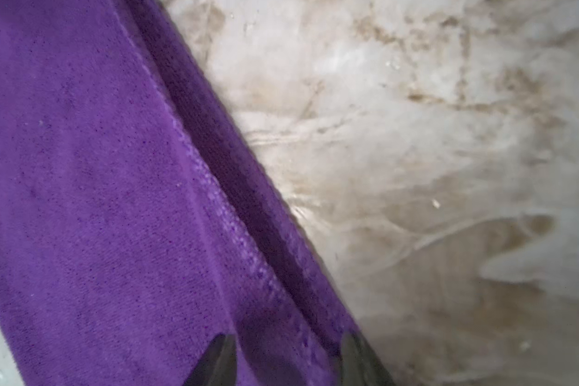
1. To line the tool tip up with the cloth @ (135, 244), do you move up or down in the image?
up
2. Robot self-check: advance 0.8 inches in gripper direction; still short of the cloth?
yes
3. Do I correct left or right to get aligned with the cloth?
left
